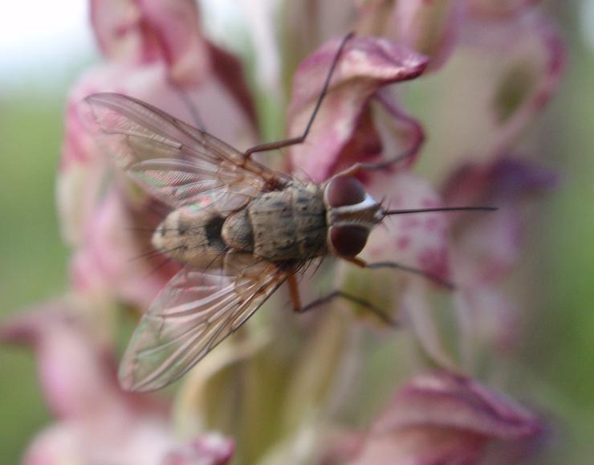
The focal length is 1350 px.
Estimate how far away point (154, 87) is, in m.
0.058
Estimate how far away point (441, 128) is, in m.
0.066
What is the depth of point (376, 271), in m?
0.056
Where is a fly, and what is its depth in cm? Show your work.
Pixel: (227, 230)
Endpoints: (124, 356), (407, 153)
Apparent size = √((407 − 124)² + (356 − 153)²) = 348 px
Real size ≈ 1.5 cm
Distance = focal length × real size / apparent size = 1350 × 1.5 / 348 = 5.8 cm
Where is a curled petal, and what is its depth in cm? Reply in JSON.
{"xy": [343, 98], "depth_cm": 5.4}
